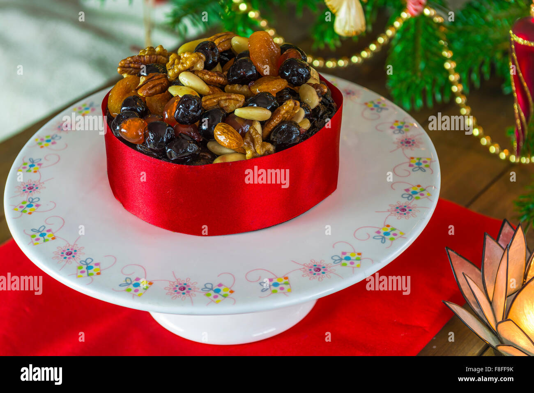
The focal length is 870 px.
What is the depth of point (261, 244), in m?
0.595
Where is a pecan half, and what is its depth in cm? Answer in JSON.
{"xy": [138, 62], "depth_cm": 63.7}
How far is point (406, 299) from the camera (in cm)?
68.7
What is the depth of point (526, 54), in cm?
69.2
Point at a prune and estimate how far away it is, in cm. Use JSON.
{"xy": [182, 149], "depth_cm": 56.5}
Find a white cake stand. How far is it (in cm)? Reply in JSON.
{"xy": [238, 263], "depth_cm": 58.0}
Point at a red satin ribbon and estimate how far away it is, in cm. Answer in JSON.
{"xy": [226, 186], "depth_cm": 57.7}
